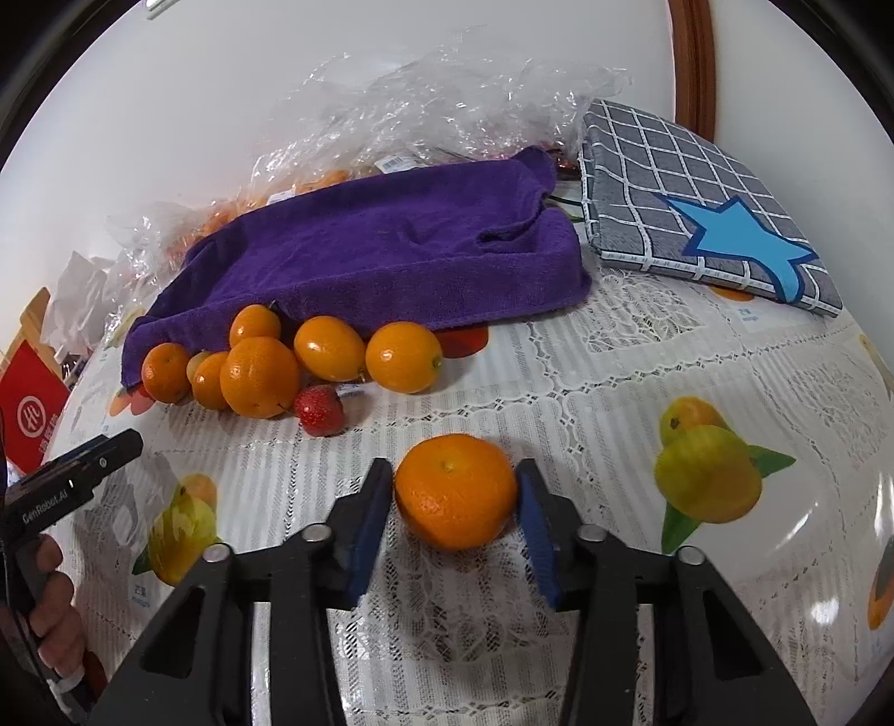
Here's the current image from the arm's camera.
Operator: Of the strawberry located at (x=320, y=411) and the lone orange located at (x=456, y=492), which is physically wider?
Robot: the lone orange
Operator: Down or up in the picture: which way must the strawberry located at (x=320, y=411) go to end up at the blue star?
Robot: up
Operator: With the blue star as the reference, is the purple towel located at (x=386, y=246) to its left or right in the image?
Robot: left
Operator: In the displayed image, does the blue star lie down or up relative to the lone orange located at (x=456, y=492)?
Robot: up
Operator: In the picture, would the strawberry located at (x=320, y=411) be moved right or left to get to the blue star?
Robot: right
